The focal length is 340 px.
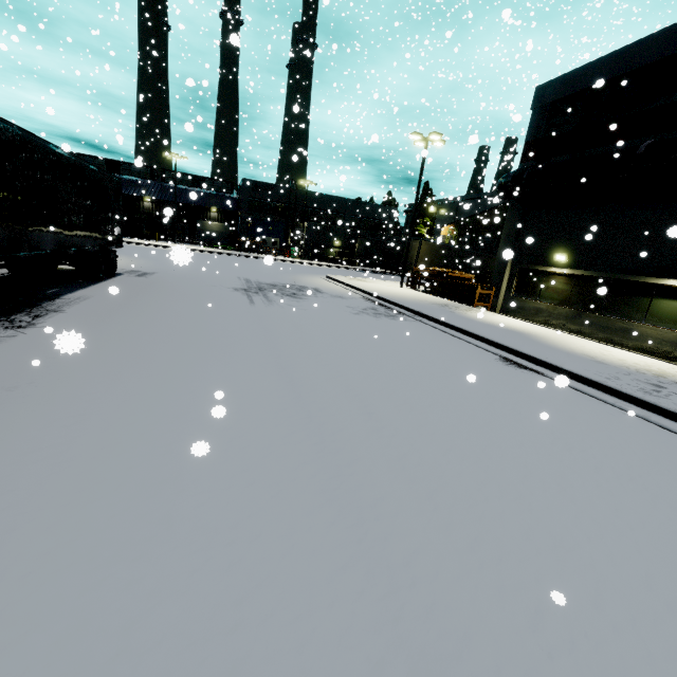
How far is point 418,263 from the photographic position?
30.1 meters

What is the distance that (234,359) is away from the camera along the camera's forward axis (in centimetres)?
664

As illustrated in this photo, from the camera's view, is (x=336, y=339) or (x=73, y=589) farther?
(x=336, y=339)

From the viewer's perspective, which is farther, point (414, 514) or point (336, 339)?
point (336, 339)

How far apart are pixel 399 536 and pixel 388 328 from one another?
880 centimetres

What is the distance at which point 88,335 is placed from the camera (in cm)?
683

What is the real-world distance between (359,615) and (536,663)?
1131 mm

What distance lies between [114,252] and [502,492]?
53.8 ft

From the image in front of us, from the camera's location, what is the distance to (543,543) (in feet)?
10.2

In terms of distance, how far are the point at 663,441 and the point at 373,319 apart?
8389 millimetres

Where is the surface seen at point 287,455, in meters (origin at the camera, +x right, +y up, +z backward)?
(-0.58, -1.33, -3.84)

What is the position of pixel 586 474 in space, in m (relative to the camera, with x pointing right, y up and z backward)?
(3.16, -1.73, -4.31)

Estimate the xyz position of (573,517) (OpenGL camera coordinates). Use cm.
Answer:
(241, -183, -346)

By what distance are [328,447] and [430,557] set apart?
165cm

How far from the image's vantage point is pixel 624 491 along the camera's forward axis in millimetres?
4055

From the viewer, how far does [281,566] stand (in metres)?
2.53

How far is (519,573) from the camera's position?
275 cm

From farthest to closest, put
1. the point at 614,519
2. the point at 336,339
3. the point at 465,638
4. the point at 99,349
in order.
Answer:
the point at 336,339 → the point at 99,349 → the point at 614,519 → the point at 465,638

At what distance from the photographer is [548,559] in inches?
115

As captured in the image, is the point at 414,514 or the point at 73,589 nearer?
the point at 73,589

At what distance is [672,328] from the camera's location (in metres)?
11.5

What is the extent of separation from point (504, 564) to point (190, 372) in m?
5.01

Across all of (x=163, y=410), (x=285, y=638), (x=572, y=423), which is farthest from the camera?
(x=572, y=423)
